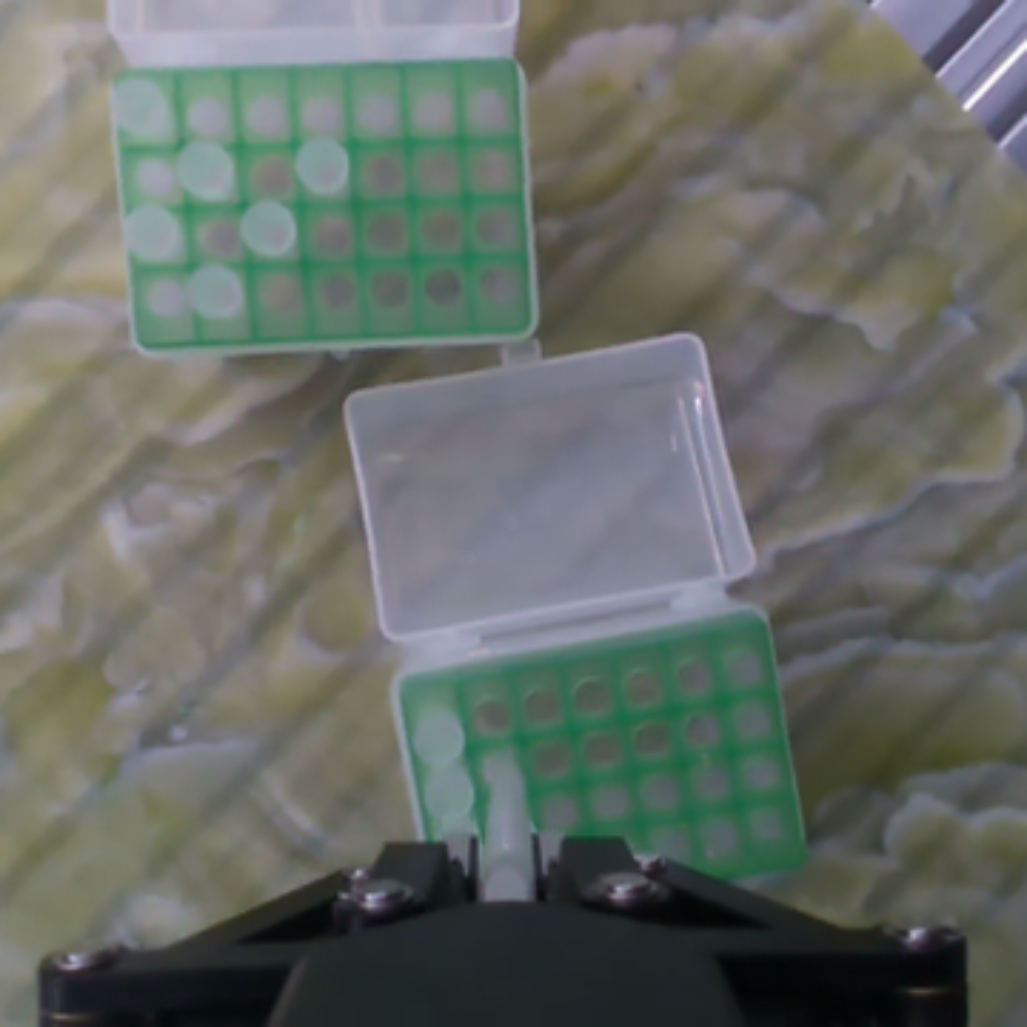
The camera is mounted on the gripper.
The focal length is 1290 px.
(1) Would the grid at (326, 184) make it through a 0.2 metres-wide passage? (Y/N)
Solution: Y
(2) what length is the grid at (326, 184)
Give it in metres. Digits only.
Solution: 0.120
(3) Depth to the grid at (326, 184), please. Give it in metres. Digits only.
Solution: 0.380
